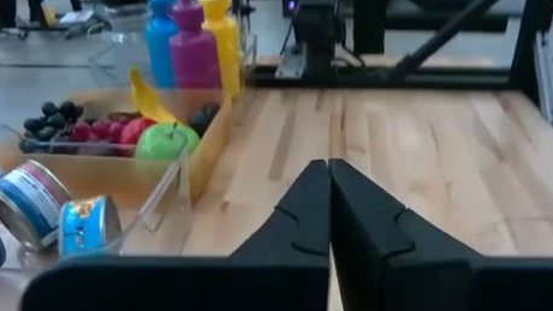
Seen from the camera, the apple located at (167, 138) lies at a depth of 44.6 centimeters.
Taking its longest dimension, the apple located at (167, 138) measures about 6.7 centimeters.
